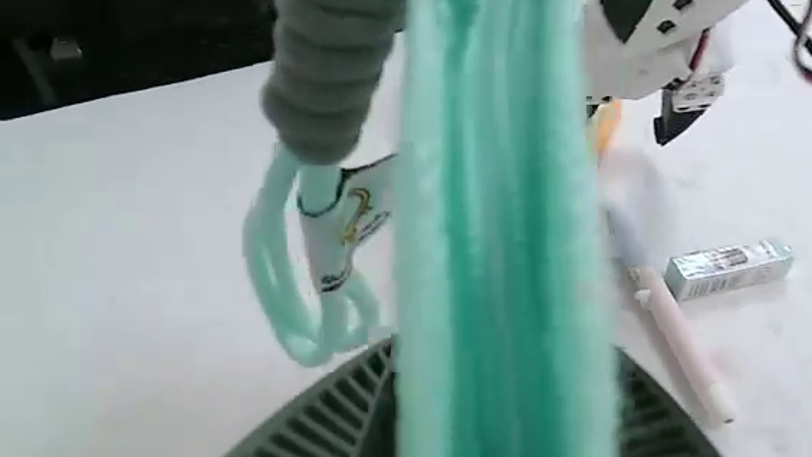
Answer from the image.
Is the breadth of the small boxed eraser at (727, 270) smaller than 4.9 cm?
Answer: yep
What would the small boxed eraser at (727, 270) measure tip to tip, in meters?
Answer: 0.061 m end to end.
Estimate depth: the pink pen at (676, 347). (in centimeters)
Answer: Around 28.6 cm.
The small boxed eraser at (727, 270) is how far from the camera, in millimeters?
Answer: 306 mm, roughly.
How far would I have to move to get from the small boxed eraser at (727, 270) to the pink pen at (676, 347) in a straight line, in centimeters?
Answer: Approximately 4.9 cm.
